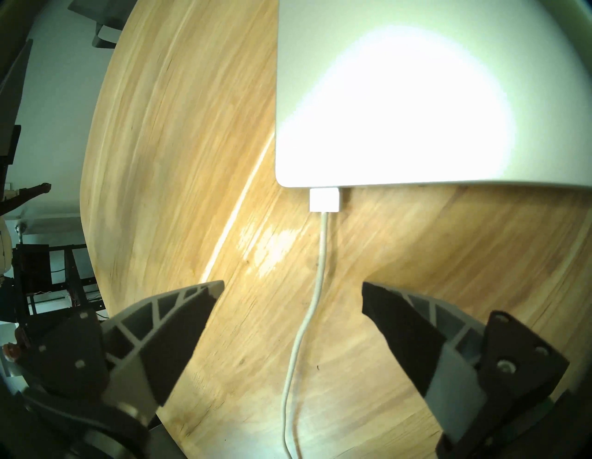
Grasp planning: width of the small connector? (Unit: inches) ~0.6 inches
Give the depth of the silver MacBook relative to the camera. (Unit: inches) ~3.5 inches
Please tell me the depth of the small connector as seen from the camera. (Unit: inches) ~4.5 inches
The small connector at column 325, row 200 from the silver MacBook at column 397, row 91, distance? (Unit: inches) ~2.3 inches
